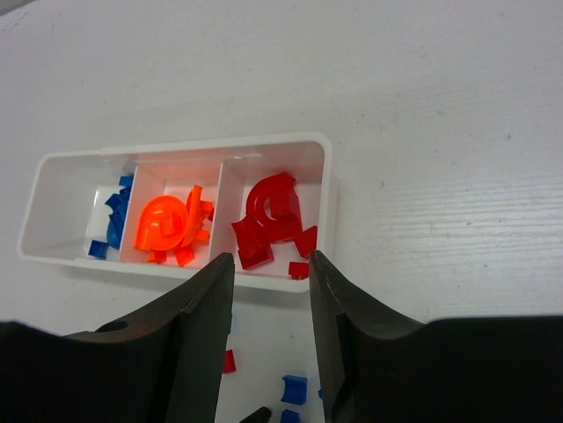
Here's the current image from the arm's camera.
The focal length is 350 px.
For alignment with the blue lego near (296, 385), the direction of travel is right.
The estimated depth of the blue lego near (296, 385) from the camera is 24.2 centimetres.
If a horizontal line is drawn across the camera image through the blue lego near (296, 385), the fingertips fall above it.
